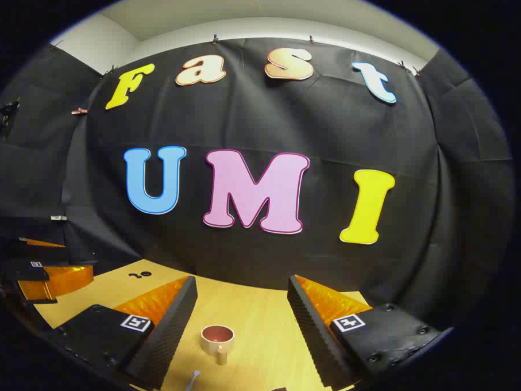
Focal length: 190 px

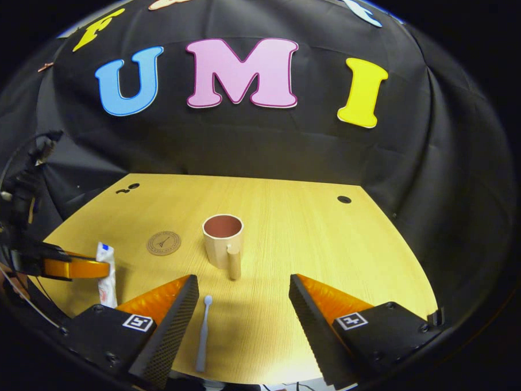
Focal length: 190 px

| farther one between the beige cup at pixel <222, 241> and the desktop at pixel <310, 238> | The desktop. |
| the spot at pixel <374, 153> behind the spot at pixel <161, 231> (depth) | 20.6 centimetres. |
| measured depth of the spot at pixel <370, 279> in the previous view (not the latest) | 62.7 centimetres. |
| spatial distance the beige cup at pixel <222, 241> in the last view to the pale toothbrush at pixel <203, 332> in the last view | 17.9 centimetres. |
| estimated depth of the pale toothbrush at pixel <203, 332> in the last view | 19.5 centimetres. |
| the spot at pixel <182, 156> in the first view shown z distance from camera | 64.2 centimetres. |
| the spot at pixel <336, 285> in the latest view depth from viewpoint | 29.1 centimetres. |
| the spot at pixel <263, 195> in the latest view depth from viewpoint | 62.9 centimetres. |
